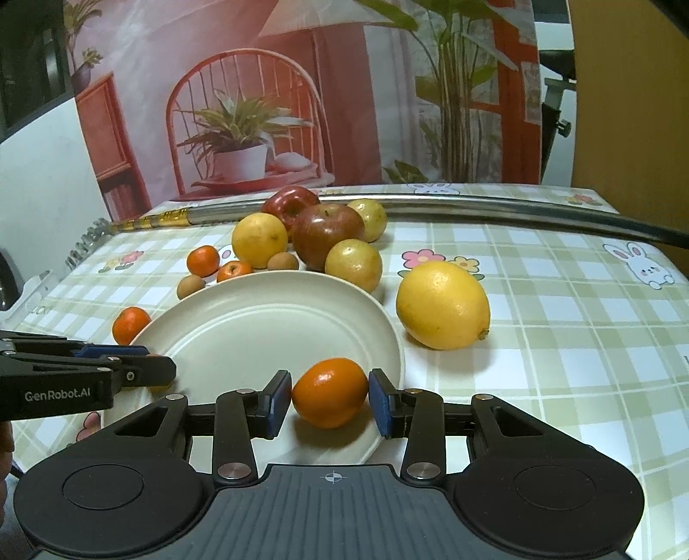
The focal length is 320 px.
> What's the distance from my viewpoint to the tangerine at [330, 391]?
That's 12.5 centimeters.
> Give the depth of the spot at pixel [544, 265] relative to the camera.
Its depth is about 26.4 centimeters.
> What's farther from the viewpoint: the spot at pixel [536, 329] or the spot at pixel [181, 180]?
The spot at pixel [181, 180] lies farther out.
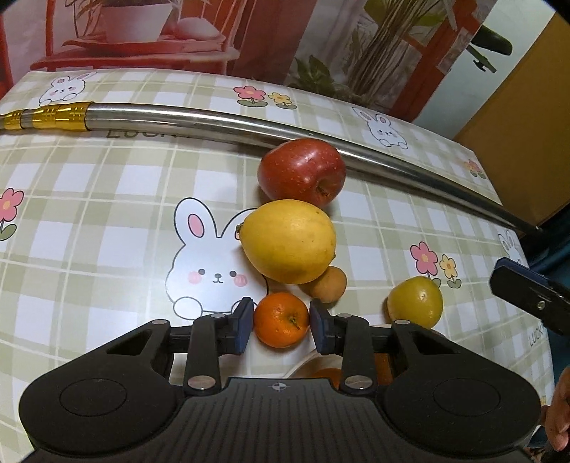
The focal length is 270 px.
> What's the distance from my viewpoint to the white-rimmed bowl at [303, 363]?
That's 13.7 centimeters.
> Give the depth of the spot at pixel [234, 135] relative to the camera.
Its depth is about 22.1 centimeters.
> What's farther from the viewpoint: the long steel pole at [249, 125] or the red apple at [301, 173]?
The long steel pole lies farther out.
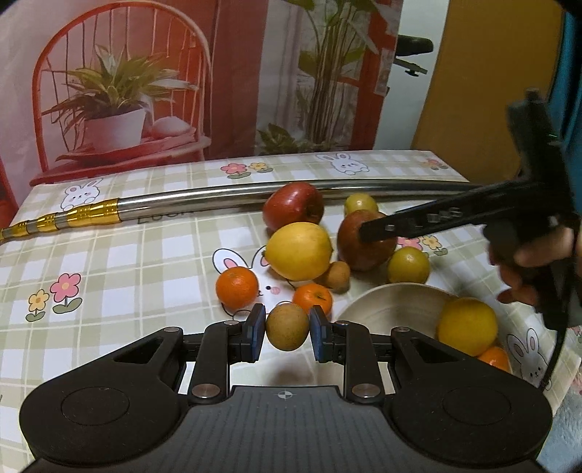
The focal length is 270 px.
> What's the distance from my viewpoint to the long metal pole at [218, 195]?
That's 31.1 centimeters.
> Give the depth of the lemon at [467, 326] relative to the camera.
Its depth is about 18.0 centimeters.
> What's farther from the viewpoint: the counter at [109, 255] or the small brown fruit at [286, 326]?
The counter lies farther out.
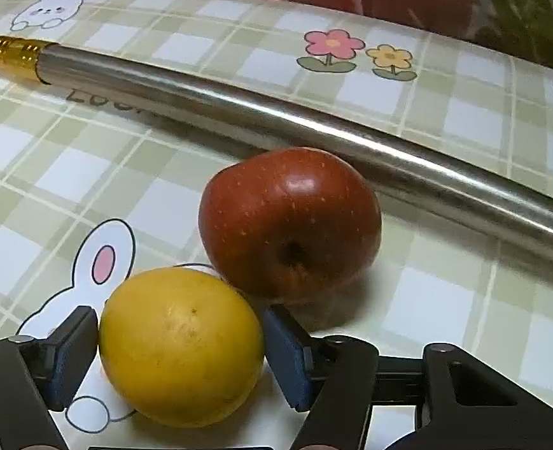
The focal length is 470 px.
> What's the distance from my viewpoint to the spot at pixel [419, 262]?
That's 21.3 centimeters.
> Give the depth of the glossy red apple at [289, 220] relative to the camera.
Its depth is about 16.7 centimeters.
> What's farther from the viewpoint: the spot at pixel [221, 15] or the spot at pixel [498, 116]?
The spot at pixel [221, 15] lies farther out.
